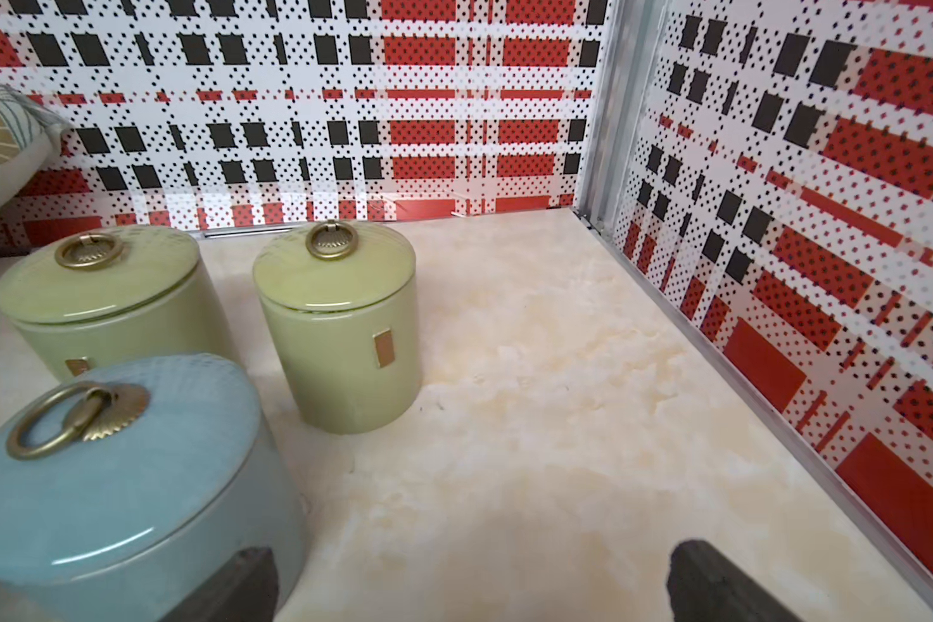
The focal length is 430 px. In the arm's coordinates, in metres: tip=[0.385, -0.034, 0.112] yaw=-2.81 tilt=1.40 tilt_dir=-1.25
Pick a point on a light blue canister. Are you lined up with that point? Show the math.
Light blue canister: pixel (120, 489)
Where the gripper would land if it went straight down: below the image
Offset right in the image ≈ -0.101 m
Offset up in the image ≈ 0.027 m
Image right, in the arm's axes = (cos(yaw), sin(yaw)) = (cos(-2.81), sin(-2.81)) = (-0.946, -0.326)
Image up, in the arm's axes = (-sin(yaw), cos(yaw)) = (0.326, -0.946)
Move = offset right * image right + offset up * image up = -0.101 * (-0.946, -0.326) + 0.027 * (0.326, -0.946) = (0.104, 0.007) m
Target = tip + move = (0.385, -0.034) + (0.104, 0.007) = (0.489, -0.027) m
Distance to move = sqrt(0.104^2 + 0.007^2) = 0.104 m
Lined up (within 0.02 m)? 0.104 >= 0.02, so no
